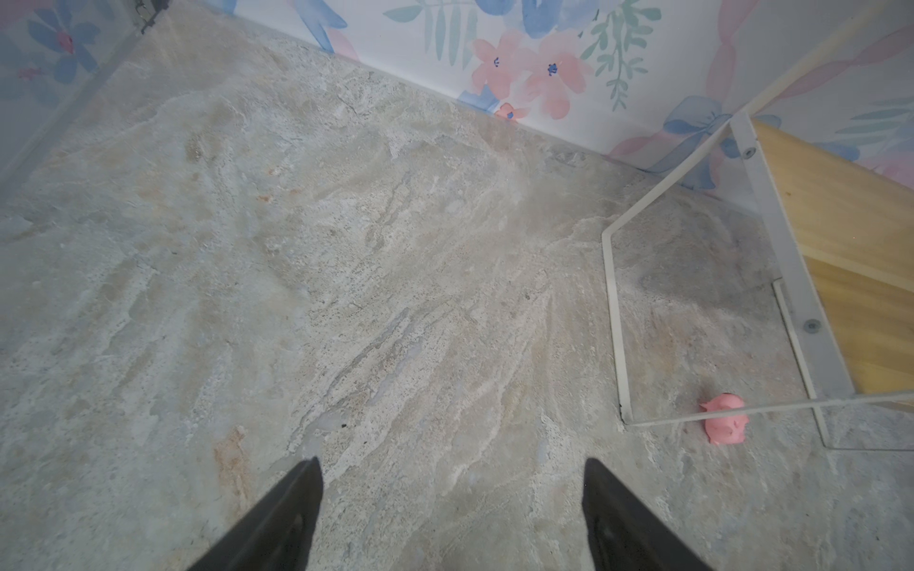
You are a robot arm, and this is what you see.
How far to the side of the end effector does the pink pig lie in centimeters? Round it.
Right by 27 cm
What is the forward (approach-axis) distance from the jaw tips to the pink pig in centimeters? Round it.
16 cm
